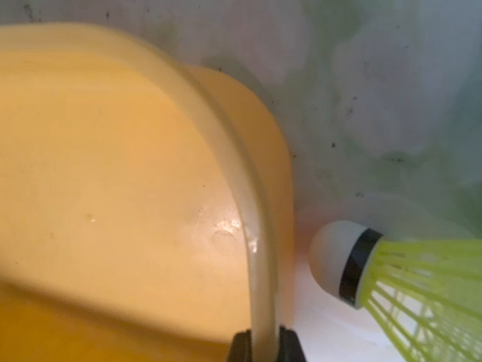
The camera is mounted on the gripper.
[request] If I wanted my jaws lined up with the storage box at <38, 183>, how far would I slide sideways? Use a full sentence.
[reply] Measured sideways from the fingers, the position of the storage box at <38, 183> is 123 mm left.
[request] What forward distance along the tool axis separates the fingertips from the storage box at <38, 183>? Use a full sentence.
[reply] The forward offset of the storage box at <38, 183> from the gripper's fingertips along the gripper's axis is 95 mm.
